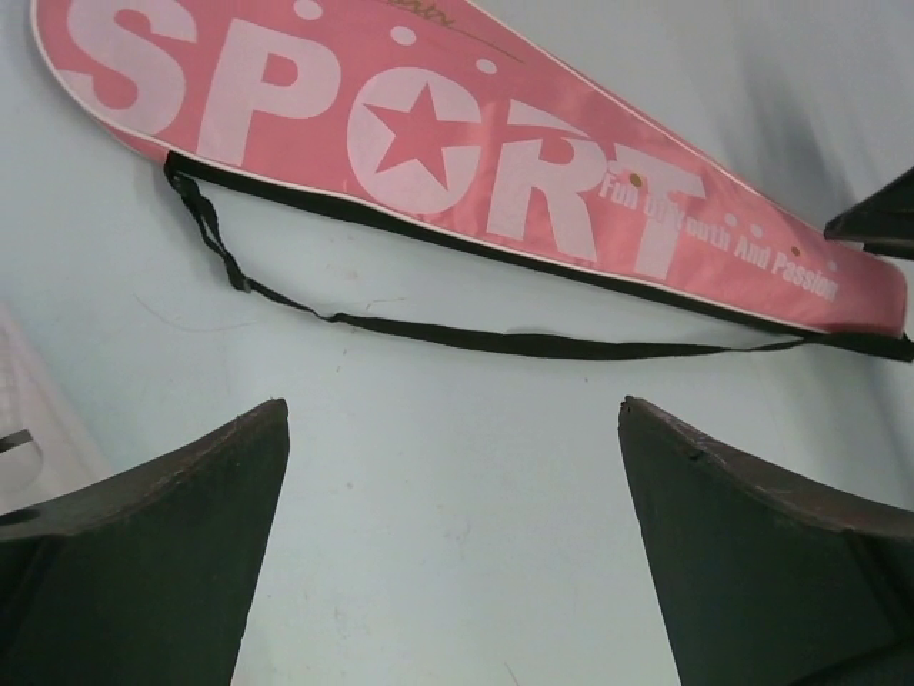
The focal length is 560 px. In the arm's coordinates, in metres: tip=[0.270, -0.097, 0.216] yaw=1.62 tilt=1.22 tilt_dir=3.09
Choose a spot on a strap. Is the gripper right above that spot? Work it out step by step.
Strap: pixel (550, 346)
Where the gripper would land: (363, 477)
Offset right in the image ≈ 0.128 m
Offset up in the image ≈ 0.093 m
Image right, in the arm's axes = (cos(yaw), sin(yaw)) = (cos(1.62), sin(1.62)) = (-0.049, 0.999)
Image up, in the arm's axes = (-sin(yaw), cos(yaw)) = (-0.999, -0.049)
Move = offset right * image right + offset up * image up = 0.128 * (-0.049, 0.999) + 0.093 * (-0.999, -0.049) = (-0.099, 0.123) m
New position = tip + move = (0.270, -0.097) + (-0.099, 0.123) = (0.171, 0.026) m
Distance to move = sqrt((-0.099)^2 + 0.123^2) = 0.158 m
Lined up (within 0.02 m)? 0.158 >= 0.02, so no
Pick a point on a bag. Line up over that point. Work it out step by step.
Bag: pixel (407, 117)
Where the gripper would land: (363, 477)
Offset right in the image ≈ 0.013 m
Offset up in the image ≈ 0.233 m
Image right, in the arm's axes = (cos(yaw), sin(yaw)) = (cos(1.62), sin(1.62)) = (-0.049, 0.999)
Image up, in the arm's axes = (-sin(yaw), cos(yaw)) = (-0.999, -0.049)
Move = offset right * image right + offset up * image up = 0.013 * (-0.049, 0.999) + 0.233 * (-0.999, -0.049) = (-0.233, 0.002) m
New position = tip + move = (0.270, -0.097) + (-0.233, 0.002) = (0.037, -0.095) m
Distance to move = sqrt((-0.233)^2 + 0.002^2) = 0.233 m
Lined up already (within 0.02 m)? 0.233 >= 0.02, so no
